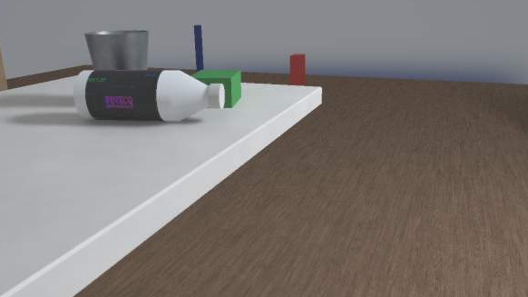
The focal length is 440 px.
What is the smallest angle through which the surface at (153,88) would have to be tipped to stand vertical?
28 deg
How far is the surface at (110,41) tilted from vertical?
7 deg
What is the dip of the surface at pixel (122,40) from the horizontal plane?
83 deg
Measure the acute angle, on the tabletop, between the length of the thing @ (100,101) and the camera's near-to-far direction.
82 deg
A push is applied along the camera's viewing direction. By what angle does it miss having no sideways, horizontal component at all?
72 deg
